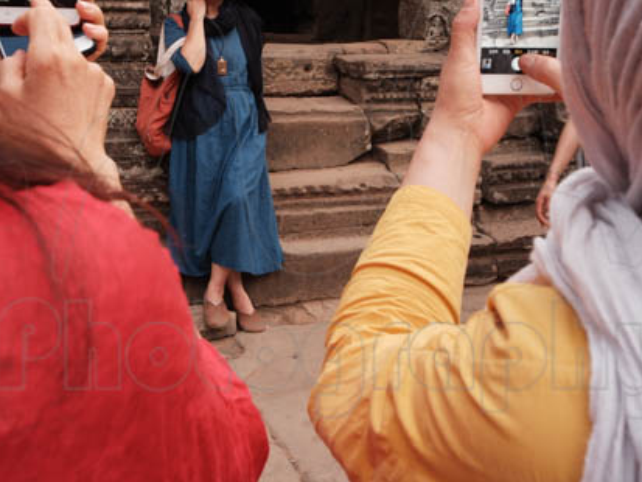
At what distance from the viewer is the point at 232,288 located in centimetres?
411

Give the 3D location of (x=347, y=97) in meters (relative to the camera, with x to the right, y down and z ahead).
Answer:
(0.16, -0.89, 5.06)

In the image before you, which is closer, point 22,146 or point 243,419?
point 22,146

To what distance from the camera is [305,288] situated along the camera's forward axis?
14.2ft

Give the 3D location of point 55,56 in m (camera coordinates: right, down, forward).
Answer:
(-0.31, -0.22, 0.94)

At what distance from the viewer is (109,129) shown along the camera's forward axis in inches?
162

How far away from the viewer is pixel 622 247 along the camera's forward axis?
70cm

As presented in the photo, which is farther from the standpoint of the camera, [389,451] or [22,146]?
[389,451]

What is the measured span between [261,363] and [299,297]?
666mm

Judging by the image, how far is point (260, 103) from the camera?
4.13 metres

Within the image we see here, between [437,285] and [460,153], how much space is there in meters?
0.24

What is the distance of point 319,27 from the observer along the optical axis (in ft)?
25.8

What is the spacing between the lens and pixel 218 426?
73cm

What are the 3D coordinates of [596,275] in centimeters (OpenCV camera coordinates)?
(22, 3, 67)

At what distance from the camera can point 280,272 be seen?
4.24 m

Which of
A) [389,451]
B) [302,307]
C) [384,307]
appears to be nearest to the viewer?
[389,451]

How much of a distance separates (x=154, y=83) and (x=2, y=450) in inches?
140

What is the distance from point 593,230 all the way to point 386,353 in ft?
0.74

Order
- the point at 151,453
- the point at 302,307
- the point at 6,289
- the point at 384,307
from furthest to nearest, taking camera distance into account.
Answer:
1. the point at 302,307
2. the point at 384,307
3. the point at 151,453
4. the point at 6,289

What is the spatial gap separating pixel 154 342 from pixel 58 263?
0.10m

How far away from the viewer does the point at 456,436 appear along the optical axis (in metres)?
0.69

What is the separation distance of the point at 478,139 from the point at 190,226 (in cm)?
300
